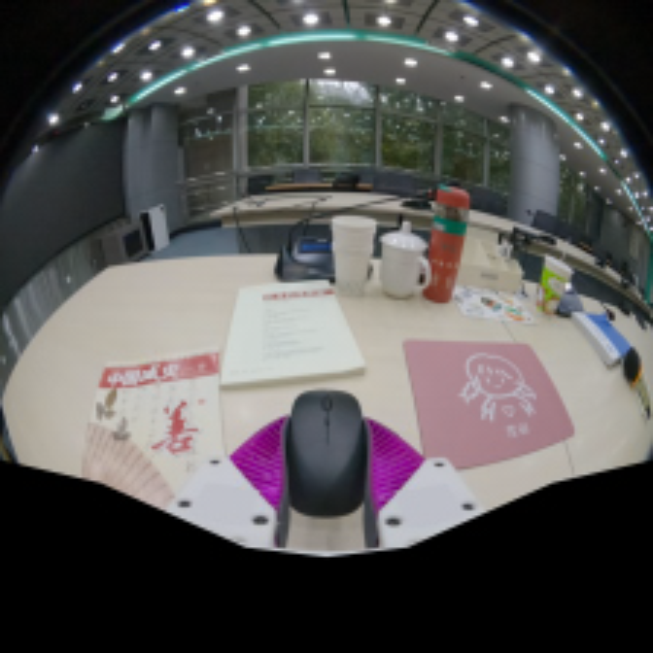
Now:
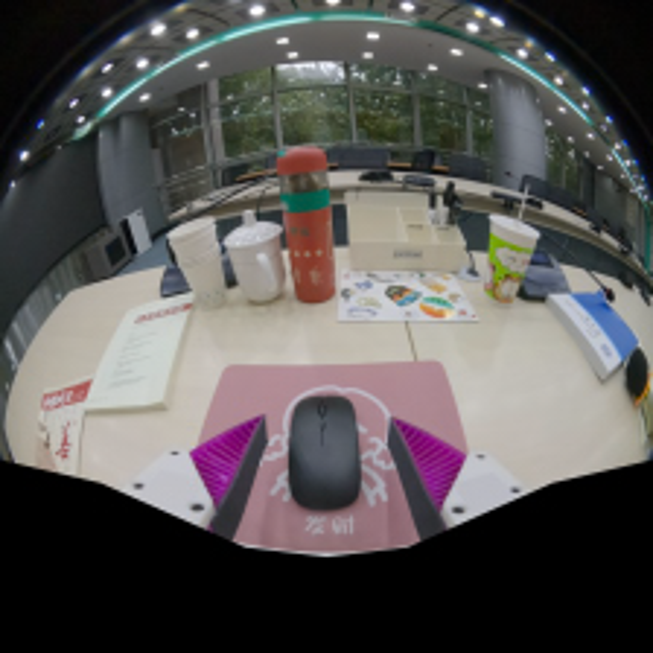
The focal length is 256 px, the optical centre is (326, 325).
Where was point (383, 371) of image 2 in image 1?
[505, 347]
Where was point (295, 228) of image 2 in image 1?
[442, 245]
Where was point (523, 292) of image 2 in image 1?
[558, 309]
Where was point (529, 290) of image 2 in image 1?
[561, 308]
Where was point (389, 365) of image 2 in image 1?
[506, 344]
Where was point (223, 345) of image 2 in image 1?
[387, 325]
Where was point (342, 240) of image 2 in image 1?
hidden
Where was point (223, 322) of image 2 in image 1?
[373, 308]
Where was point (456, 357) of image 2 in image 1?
[534, 343]
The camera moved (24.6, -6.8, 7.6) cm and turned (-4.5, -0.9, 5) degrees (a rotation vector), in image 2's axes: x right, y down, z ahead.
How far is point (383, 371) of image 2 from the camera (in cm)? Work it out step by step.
Match in image 1: (505, 347)
Lens distortion: too large to triangulate
Depth ≈ 27.4 cm
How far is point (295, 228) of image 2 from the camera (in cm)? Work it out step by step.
Match in image 1: (442, 245)
Lens distortion: too large to triangulate
Depth ≈ 31.7 cm
